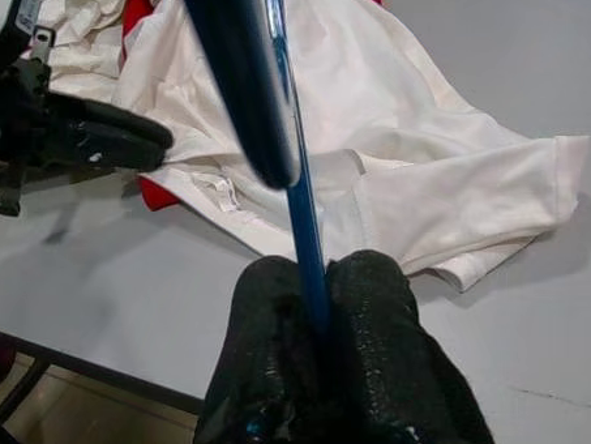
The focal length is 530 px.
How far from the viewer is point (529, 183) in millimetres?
247

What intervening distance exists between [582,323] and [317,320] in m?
0.17

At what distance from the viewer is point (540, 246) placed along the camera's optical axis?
23.8 centimetres

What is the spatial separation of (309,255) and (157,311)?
21.6 cm

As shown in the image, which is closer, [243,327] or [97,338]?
[243,327]

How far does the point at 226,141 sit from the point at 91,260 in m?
0.11

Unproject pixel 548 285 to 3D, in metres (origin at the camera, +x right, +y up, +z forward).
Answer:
(0.108, -0.027, 0.223)

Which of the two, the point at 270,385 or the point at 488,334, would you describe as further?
the point at 488,334

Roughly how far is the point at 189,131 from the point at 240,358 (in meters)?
0.28

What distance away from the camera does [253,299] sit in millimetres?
76

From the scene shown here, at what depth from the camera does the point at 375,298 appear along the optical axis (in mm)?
74

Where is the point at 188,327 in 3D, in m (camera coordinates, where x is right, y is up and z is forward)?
(-0.054, -0.054, 0.264)

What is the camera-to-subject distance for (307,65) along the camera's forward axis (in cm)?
35.2

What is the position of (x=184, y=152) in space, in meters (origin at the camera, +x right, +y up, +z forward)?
(-0.068, 0.042, 0.320)

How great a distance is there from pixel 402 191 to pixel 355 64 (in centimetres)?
14.9

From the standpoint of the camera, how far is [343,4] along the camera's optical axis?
0.41m

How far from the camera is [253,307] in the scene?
0.07m

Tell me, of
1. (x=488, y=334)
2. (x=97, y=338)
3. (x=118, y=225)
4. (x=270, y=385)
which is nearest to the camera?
(x=270, y=385)

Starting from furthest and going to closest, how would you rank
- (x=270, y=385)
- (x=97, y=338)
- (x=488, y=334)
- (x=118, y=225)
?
(x=118, y=225), (x=97, y=338), (x=488, y=334), (x=270, y=385)

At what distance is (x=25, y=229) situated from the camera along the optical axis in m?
0.36

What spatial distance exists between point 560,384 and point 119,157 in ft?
0.84

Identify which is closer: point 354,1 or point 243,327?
point 243,327

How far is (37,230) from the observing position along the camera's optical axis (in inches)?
13.93
